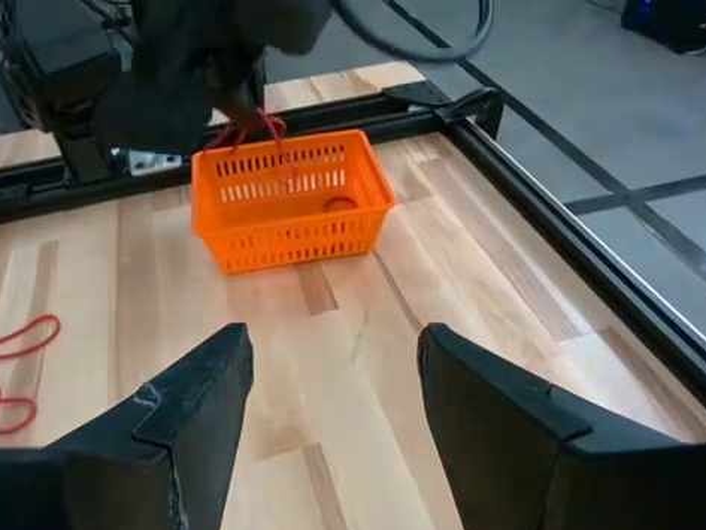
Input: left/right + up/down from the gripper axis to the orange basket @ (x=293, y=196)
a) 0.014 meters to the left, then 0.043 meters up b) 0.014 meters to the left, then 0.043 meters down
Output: b) 0.014 meters to the left, then 0.043 meters down
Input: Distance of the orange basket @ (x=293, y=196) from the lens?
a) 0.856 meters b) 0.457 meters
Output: b) 0.457 meters
